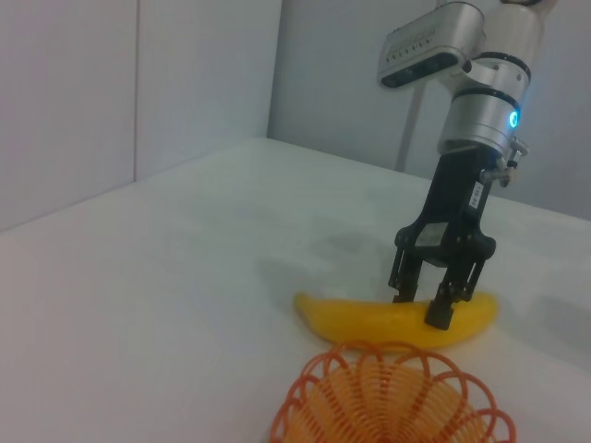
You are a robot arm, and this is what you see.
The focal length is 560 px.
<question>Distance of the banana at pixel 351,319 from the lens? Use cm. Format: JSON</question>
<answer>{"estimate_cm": 44.6}</answer>
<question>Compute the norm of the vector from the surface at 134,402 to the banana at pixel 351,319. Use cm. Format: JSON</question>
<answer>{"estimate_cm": 17.5}</answer>
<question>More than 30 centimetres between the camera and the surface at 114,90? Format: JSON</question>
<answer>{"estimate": true}</answer>
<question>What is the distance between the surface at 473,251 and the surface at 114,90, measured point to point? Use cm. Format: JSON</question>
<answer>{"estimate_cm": 40.3}</answer>
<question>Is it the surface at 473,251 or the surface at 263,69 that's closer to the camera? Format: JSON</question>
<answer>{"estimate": "surface at 473,251"}</answer>
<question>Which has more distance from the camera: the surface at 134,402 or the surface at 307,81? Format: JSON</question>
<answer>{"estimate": "surface at 307,81"}</answer>
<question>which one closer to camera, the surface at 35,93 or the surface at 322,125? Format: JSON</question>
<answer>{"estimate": "surface at 35,93"}</answer>
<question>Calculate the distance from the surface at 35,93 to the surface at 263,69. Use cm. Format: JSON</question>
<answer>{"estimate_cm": 45.1}</answer>
